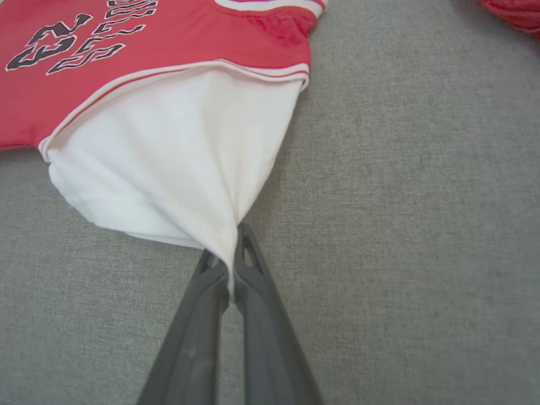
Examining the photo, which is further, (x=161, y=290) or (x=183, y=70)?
(x=183, y=70)

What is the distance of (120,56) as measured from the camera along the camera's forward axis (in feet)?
0.63

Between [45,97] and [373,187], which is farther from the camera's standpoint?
[45,97]

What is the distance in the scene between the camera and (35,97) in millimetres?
191

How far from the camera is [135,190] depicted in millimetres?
130

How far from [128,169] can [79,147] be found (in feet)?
0.14

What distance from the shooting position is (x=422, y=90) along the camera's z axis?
0.492 ft

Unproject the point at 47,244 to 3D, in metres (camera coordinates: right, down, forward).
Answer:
(-0.131, 0.025, 0.149)

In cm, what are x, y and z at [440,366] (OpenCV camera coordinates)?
(6.6, 6.3, 11.2)

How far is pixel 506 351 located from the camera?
0.361 ft

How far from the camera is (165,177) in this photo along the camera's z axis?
4.82 inches

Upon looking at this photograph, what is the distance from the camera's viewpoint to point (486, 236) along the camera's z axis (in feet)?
0.40

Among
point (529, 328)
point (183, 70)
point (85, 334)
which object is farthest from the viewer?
point (183, 70)

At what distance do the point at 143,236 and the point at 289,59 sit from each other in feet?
0.42

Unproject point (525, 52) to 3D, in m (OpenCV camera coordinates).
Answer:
(0.134, -0.079, 0.151)

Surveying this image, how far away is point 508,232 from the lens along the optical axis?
0.12m

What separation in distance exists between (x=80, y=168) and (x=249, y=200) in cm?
9.7

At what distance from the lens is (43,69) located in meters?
0.21

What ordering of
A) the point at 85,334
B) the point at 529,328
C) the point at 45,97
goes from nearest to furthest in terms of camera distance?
the point at 529,328, the point at 85,334, the point at 45,97

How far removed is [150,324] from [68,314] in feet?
0.16

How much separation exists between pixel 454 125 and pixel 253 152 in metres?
0.10

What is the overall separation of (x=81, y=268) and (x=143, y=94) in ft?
0.34

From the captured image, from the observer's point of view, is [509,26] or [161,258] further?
[509,26]
